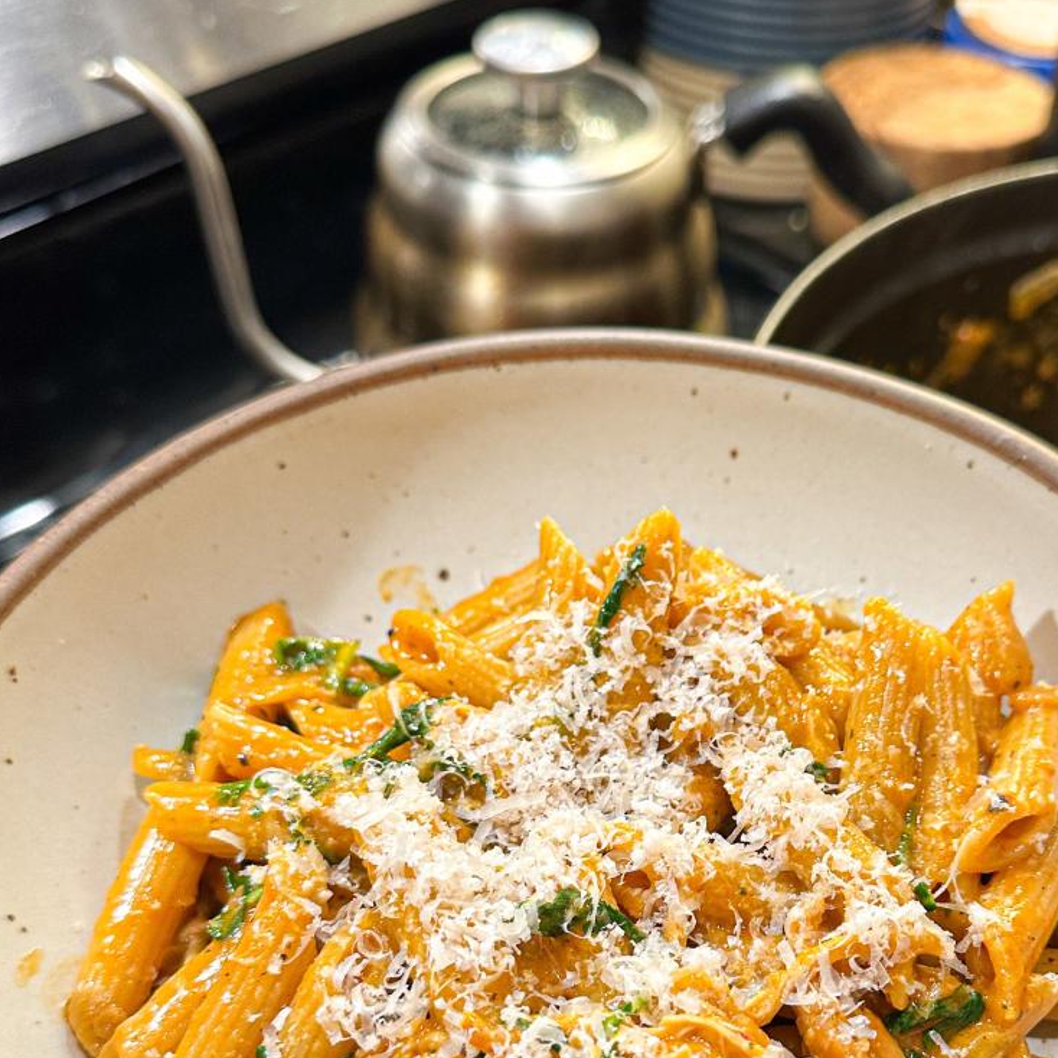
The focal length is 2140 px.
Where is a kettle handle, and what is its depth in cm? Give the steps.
Pixel: (810, 126)
Edges: (730, 90), (910, 192)
Size in pixels = √((910 - 730)² + (192 - 90)²) = 207 px
Actual size ≈ 8.0 cm
Depth = focal length × actual size / size in pixels = 2140 × 8.0 / 207 = 82.7 cm
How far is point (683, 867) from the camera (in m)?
0.58
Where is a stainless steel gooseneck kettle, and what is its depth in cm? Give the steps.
Pixel: (531, 188)
Edges: (201, 219), (885, 163)
Size in pixels = √((885 - 201)² + (219 - 163)²) = 686 px
Actual size ≈ 26.2 cm
Depth = focal length × actual size / size in pixels = 2140 × 26.2 / 686 = 81.7 cm
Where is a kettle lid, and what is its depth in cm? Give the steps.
Pixel: (535, 107)
Edges: (399, 100), (673, 118)
Size in pixels = √((673 - 399)² + (118 - 100)²) = 275 px
Actual size ≈ 10.5 cm
Depth = focal length × actual size / size in pixels = 2140 × 10.5 / 275 = 81.7 cm
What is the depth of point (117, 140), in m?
0.80
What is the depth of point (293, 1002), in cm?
57.7
